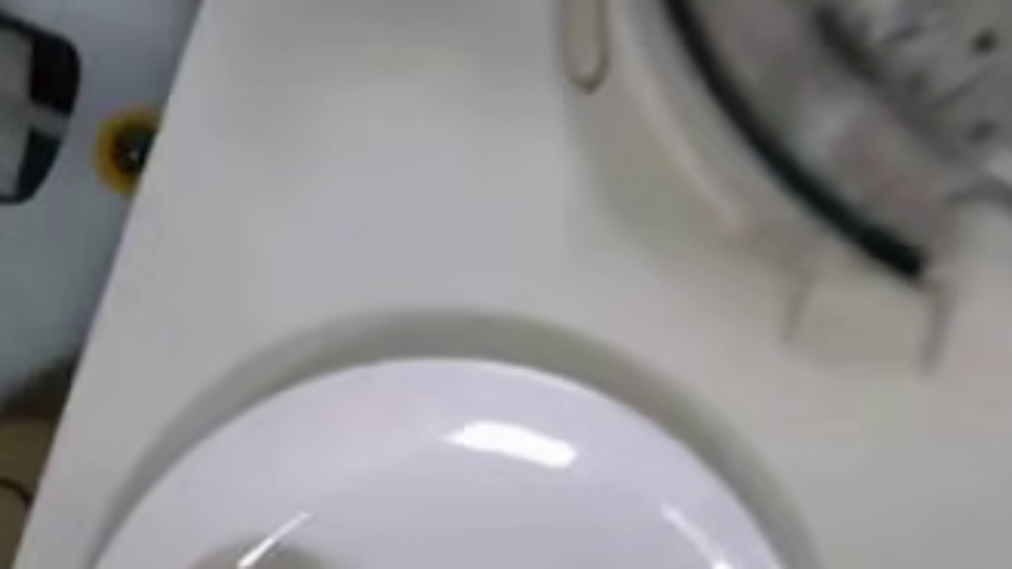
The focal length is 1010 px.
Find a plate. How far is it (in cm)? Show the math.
Pixel: (506, 524)
Edge pixels: (105, 549), (778, 562)
Size in the image = √((778 − 105)² + (562 − 549)²) = 673 px
Actual size ≈ 27.4 cm
Distance from the camera = focal length × actual size / size in the image = 1010 × 27.4 / 673 = 41.1 cm
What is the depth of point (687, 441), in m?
0.441
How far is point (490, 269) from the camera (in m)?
0.445
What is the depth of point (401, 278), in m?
0.445
